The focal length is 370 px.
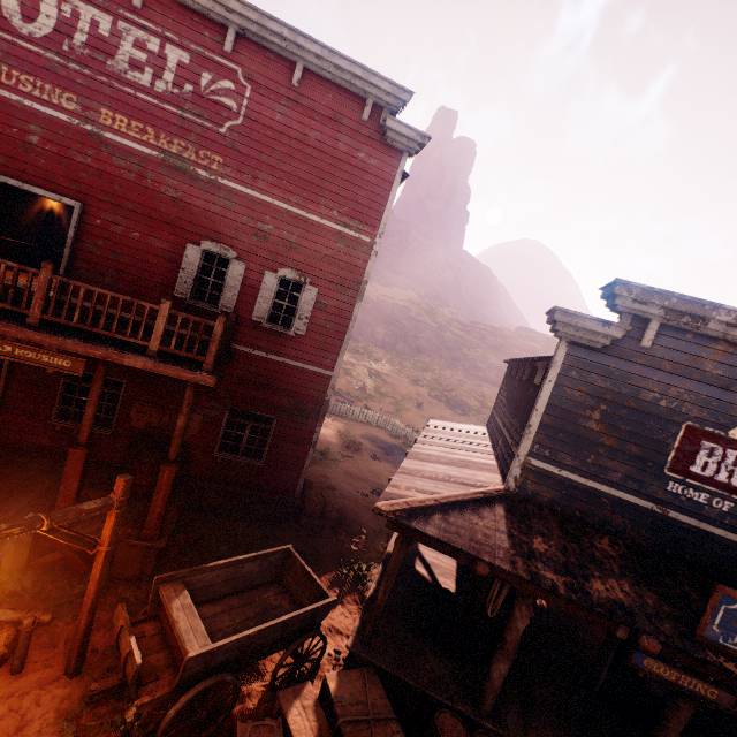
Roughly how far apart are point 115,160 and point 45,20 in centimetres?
295

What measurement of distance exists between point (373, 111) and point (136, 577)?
12.6 m

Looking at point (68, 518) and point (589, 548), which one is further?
point (589, 548)

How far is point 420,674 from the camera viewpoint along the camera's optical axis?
21.8ft

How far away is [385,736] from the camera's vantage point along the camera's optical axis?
558 cm

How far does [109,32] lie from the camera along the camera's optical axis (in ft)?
27.4

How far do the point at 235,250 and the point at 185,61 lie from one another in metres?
4.38

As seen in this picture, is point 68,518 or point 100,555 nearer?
point 68,518

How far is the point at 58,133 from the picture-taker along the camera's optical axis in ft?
27.7

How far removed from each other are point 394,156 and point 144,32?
6.42 metres

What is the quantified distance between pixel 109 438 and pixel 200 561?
4096mm

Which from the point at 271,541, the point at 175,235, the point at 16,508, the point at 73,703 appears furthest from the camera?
the point at 271,541

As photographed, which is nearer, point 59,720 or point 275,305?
point 59,720

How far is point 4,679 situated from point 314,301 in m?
9.11

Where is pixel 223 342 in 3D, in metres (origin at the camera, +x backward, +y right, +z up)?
(-8.40, -3.29, 0.59)

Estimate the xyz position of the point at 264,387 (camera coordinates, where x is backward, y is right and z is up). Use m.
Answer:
(-10.57, -2.99, -0.55)

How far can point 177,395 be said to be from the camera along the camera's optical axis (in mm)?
10055

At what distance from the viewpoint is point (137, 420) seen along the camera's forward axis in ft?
32.5

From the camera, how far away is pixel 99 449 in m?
9.83

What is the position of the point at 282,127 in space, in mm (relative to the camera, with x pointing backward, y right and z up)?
(-9516, -2215, 6230)

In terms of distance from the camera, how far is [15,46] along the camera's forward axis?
8.03 metres

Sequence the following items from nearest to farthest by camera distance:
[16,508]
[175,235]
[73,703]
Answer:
[73,703], [16,508], [175,235]

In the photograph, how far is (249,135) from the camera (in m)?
9.36
